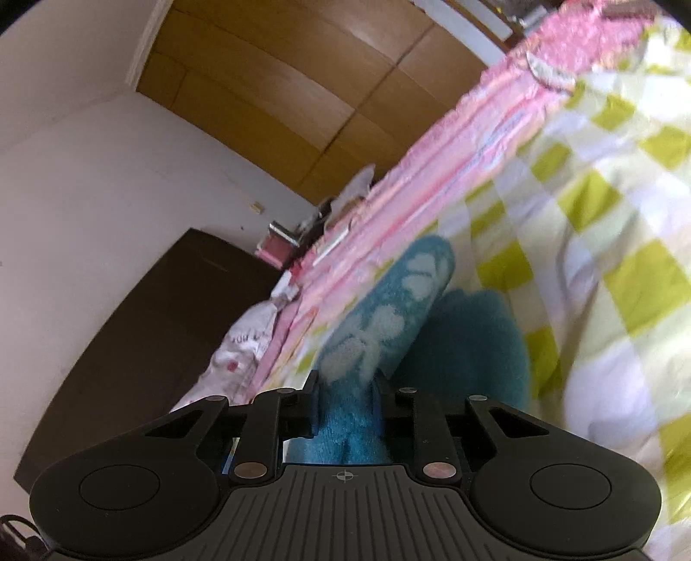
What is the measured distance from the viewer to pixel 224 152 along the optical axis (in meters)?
2.201

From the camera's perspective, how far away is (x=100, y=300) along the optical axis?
3.749 ft

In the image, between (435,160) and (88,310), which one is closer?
(435,160)

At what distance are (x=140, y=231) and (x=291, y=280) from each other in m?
0.892

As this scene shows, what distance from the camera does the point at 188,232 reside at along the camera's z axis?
62.29 inches

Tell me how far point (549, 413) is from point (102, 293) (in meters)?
1.590

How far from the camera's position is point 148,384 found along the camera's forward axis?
104.3cm

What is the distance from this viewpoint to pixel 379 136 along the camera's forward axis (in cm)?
198.7

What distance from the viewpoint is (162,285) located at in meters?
1.327

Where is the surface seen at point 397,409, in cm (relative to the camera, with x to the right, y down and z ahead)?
(1.5, 3.3, 9.1)

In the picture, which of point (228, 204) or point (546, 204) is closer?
point (546, 204)

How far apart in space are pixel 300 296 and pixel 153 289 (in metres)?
0.746

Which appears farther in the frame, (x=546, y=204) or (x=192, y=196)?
(x=192, y=196)

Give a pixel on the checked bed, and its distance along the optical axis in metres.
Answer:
[605, 241], 0.180 metres

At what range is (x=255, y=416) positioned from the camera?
78 millimetres

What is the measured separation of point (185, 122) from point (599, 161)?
2.773 metres

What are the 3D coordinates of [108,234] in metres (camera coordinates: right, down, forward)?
(-1.216, -0.325, 1.298)

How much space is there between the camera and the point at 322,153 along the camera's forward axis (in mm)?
2161
